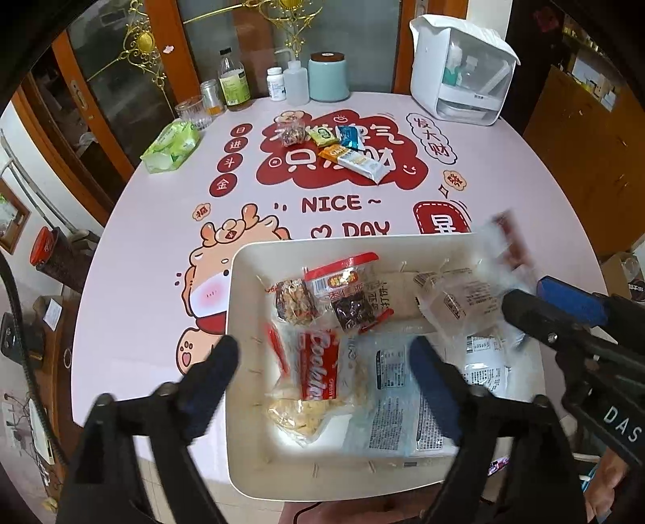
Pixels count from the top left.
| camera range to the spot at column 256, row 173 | 41.6 centimetres. |
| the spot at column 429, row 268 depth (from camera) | 29.6 centimetres. |
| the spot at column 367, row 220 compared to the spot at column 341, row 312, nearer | The spot at column 341, row 312. |
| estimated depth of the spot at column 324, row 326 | 25.2 centimetres. |
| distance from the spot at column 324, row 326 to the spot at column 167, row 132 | 56.3 centimetres. |
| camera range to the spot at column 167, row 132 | 43.2 centimetres. |
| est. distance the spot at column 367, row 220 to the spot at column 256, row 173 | 22.1 centimetres. |
